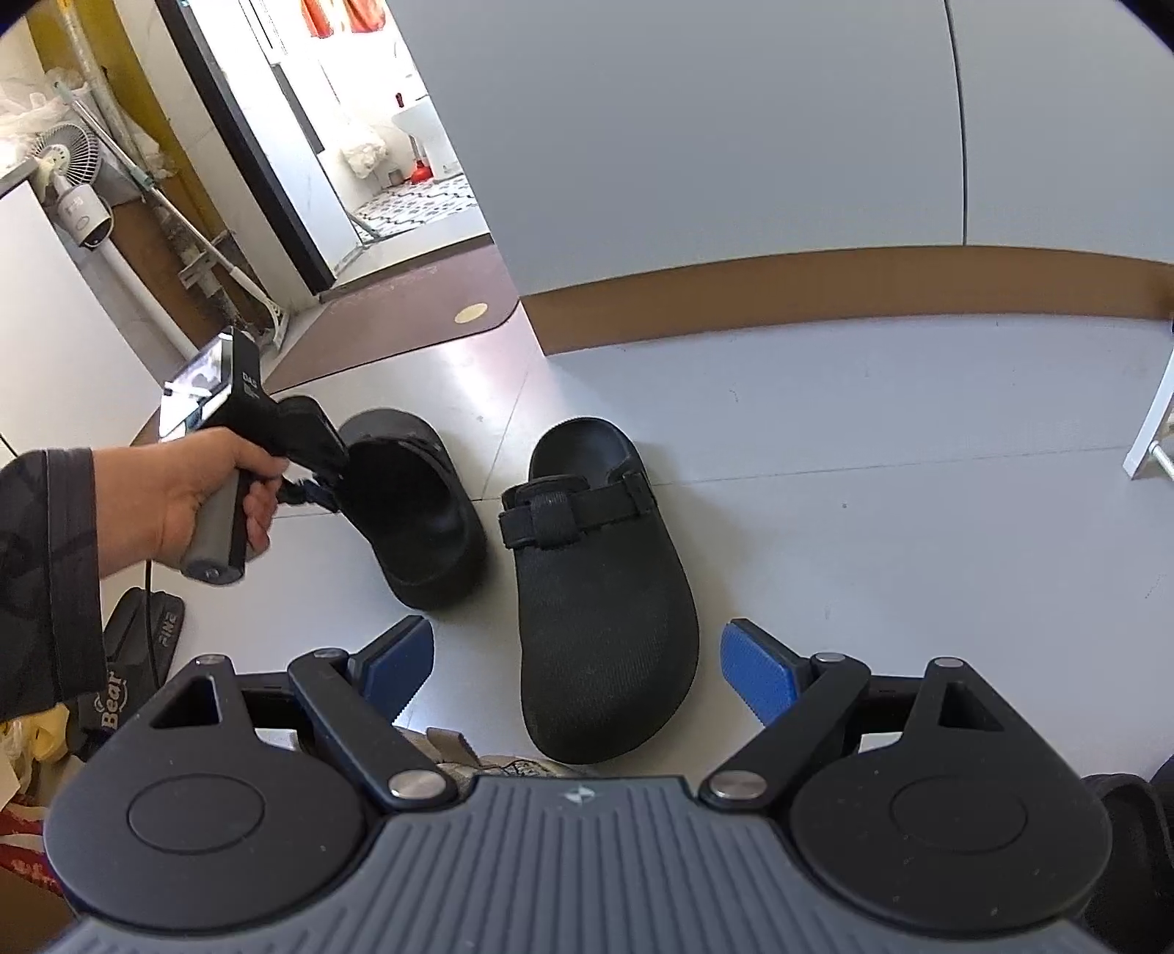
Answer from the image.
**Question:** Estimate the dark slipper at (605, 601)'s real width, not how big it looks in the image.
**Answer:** 4.5 inches.

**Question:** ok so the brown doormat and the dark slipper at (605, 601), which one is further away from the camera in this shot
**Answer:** The brown doormat.

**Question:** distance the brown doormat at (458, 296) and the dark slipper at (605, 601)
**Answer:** 29.1 inches.

